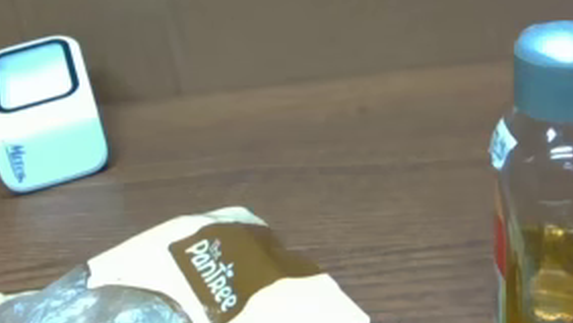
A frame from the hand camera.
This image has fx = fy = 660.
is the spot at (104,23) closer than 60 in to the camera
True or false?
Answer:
True.
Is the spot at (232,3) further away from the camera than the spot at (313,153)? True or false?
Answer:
True.
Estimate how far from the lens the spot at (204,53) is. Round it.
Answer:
~25 in.
